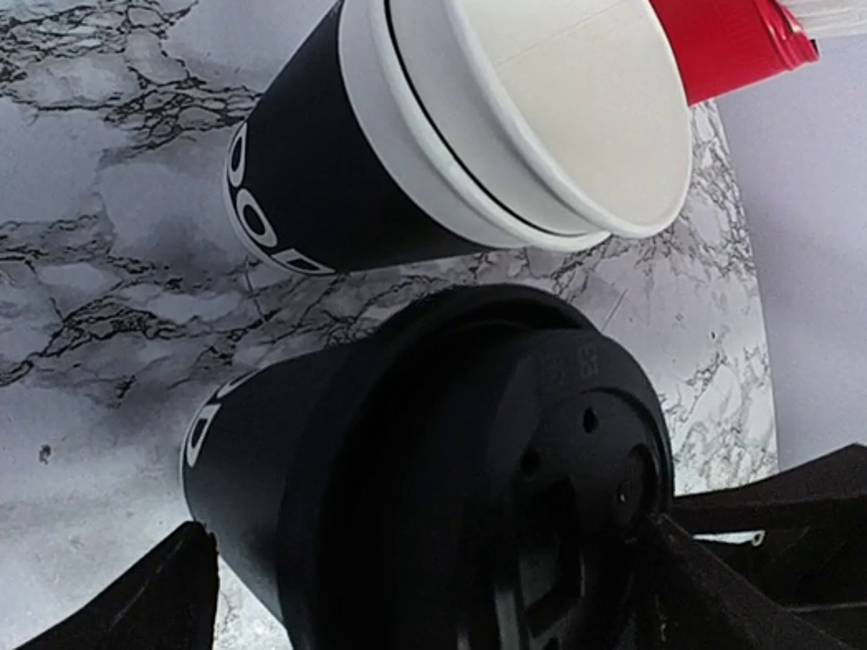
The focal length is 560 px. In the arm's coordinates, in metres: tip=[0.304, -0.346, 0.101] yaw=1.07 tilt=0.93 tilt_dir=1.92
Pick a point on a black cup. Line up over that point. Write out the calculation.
Black cup: at (434, 483)
Where the gripper would land: (422, 554)
Offset right in the image ≈ -0.017 m (as if seen from straight overhead; perspective puts the point's pixel right of the landing spot)
Offset up in the image ≈ 0.018 m
Image right, in the arm's axes = (cos(yaw), sin(yaw)) = (cos(1.07), sin(1.07)) = (0.480, 0.877)
Image up, in the arm's axes = (-sin(yaw), cos(yaw)) = (-0.877, 0.480)
Move = offset right × image right + offset up × image up = -0.017 × (0.480, 0.877) + 0.018 × (-0.877, 0.480) = (-0.024, -0.006) m
New position = tip + move = (0.304, -0.346) + (-0.024, -0.006) = (0.280, -0.352) m
Length of the move = √((-0.024)² + (-0.006)²) = 0.025 m
Lined up already (within 0.02 m)? 0.025 ≥ 0.02, so no
